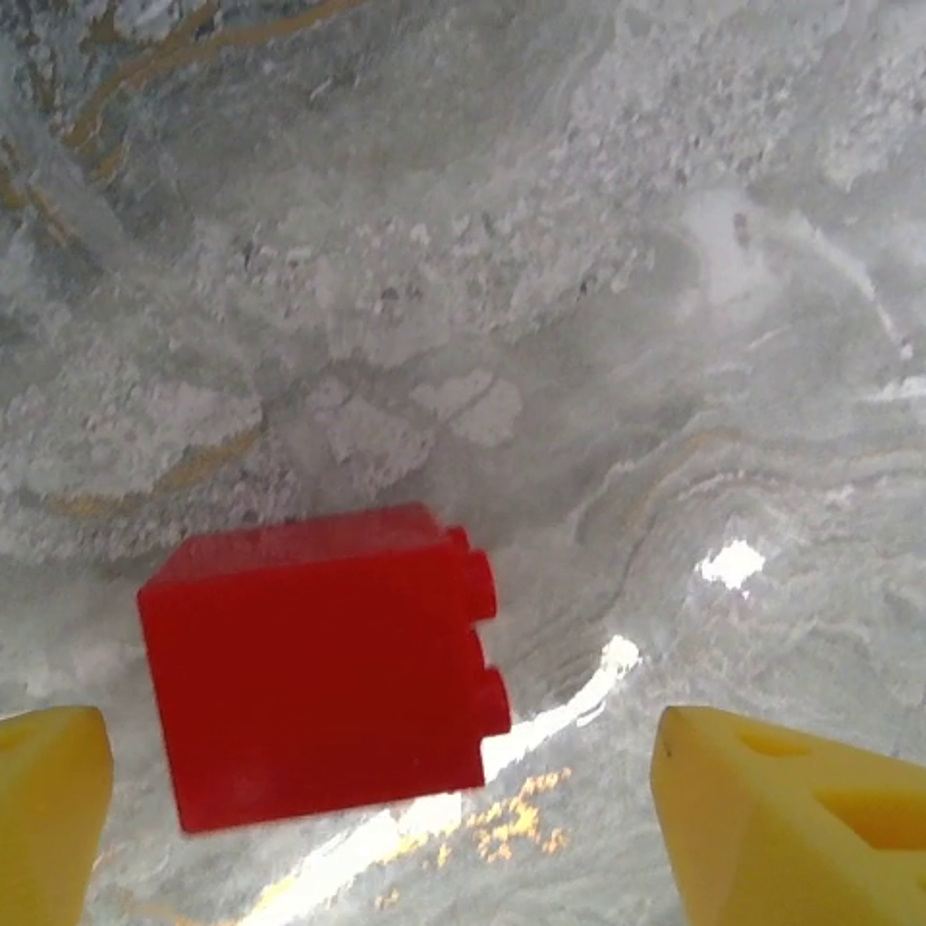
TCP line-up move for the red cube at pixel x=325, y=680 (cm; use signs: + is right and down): [-1, -1]
